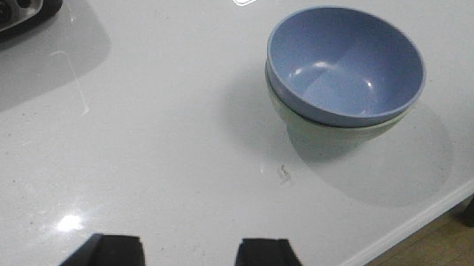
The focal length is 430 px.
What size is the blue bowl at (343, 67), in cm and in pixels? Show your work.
Actual span ≈ 13.3 cm
Edge pixels: (267, 67), (424, 67)
Apparent span = 424 - 267 = 157 px
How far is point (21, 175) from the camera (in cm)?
42.6
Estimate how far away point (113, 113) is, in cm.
45.9
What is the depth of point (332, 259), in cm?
35.6
